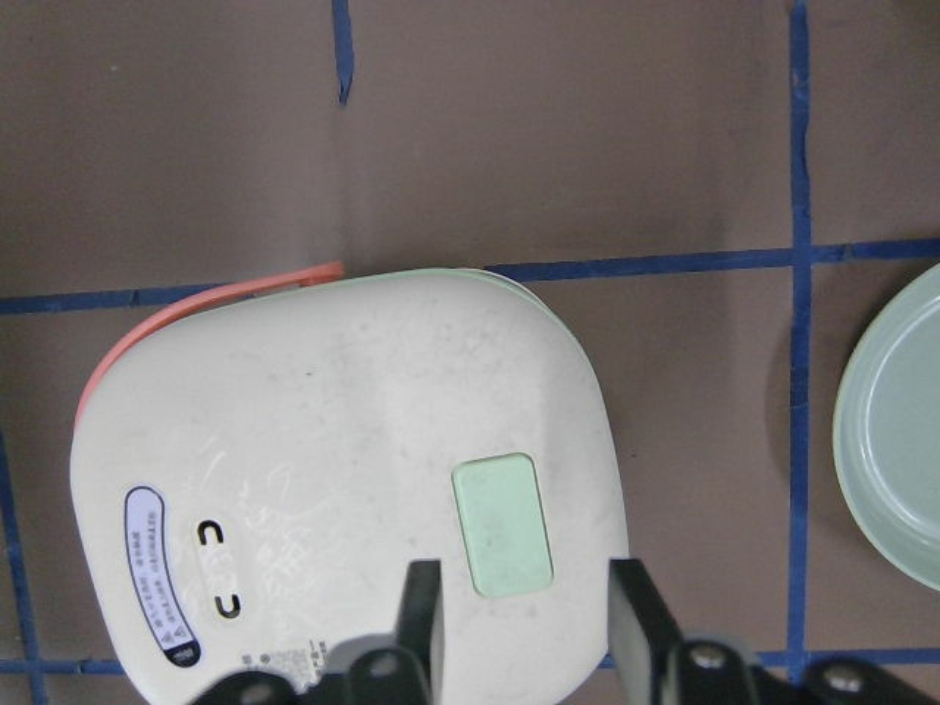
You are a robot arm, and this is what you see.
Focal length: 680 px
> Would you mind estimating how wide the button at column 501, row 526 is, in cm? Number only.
2.6
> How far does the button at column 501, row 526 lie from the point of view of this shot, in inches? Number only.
8.4
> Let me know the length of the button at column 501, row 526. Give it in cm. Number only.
4.6
